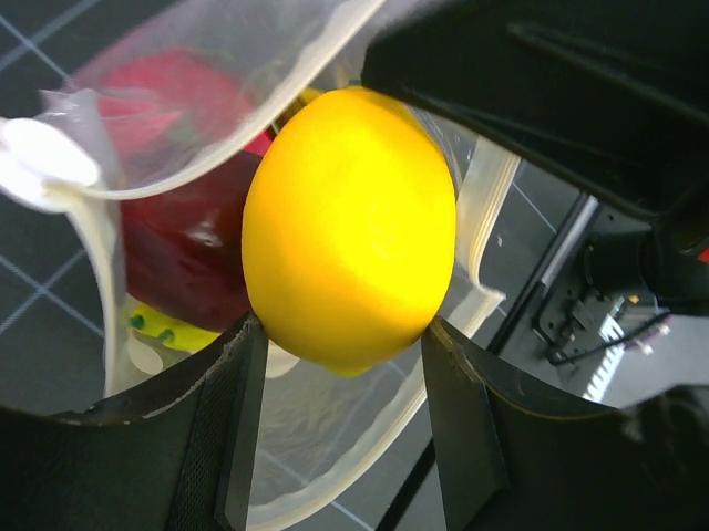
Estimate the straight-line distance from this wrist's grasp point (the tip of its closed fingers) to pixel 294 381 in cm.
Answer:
18.5

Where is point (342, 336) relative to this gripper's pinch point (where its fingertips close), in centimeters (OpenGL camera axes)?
(0.0, -0.1, 2.5)

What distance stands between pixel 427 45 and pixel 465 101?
0.016 metres

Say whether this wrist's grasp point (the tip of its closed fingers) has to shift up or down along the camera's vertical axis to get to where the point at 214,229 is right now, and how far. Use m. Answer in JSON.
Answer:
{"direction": "up", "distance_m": 0.032}

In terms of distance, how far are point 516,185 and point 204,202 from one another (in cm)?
33.7

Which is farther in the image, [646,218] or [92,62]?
[92,62]

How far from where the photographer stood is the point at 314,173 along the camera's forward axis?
11.9 centimetres

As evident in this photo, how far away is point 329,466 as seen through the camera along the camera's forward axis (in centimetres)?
32.3

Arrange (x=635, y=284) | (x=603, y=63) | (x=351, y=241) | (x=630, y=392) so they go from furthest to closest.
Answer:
1. (x=630, y=392)
2. (x=635, y=284)
3. (x=351, y=241)
4. (x=603, y=63)

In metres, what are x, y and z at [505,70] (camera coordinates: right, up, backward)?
(0.034, 0.045, -0.098)

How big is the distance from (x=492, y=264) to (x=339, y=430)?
0.197m

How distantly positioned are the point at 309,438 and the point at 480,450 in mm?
259

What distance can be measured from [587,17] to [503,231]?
1.082 feet

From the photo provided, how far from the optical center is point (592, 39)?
0.290 feet

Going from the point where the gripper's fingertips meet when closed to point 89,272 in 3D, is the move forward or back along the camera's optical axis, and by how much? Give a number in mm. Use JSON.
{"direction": "forward", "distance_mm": 123}

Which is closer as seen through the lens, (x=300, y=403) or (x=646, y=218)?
(x=646, y=218)

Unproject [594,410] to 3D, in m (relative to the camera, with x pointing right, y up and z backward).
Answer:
(0.033, -0.020, -0.060)

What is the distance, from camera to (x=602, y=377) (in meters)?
0.433

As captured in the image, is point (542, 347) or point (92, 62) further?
point (542, 347)

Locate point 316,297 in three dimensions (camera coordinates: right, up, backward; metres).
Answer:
(-0.011, -0.008, -0.120)

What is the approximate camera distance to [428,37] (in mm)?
99

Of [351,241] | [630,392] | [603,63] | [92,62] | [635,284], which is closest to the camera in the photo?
[603,63]

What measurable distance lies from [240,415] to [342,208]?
0.059m

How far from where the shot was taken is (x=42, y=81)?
0.885 ft

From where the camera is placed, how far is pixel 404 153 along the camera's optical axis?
12.4 centimetres

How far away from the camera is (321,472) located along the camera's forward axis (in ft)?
1.050

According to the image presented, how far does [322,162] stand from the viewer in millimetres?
119
